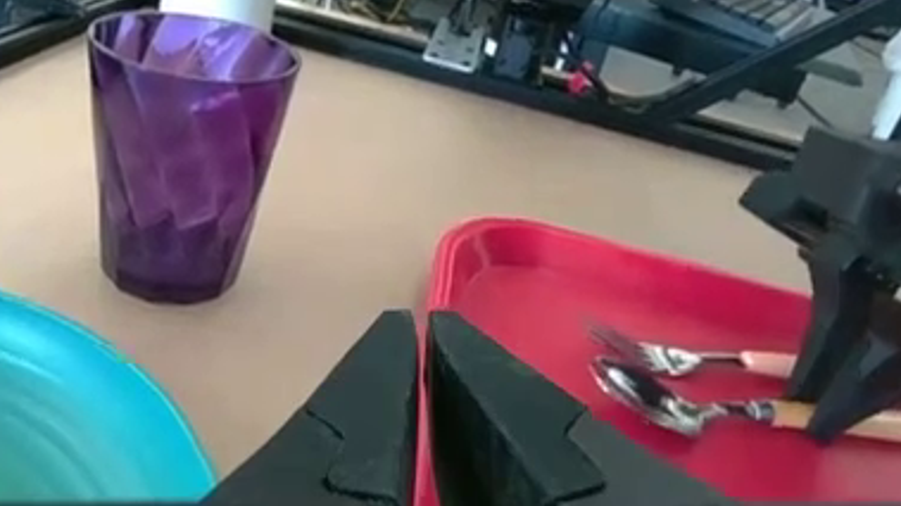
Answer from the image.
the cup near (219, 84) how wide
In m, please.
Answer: The cup near (219, 84): about 0.076 m.
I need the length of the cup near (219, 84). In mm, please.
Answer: close to 137 mm
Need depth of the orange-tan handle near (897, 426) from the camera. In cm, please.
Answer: 37.9 cm, roughly.
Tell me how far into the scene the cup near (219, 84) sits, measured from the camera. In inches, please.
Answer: 12.3 in or so.
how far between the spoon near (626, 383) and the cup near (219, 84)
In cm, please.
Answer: It's about 23.3 cm.
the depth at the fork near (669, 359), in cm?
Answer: The depth is 39.7 cm.
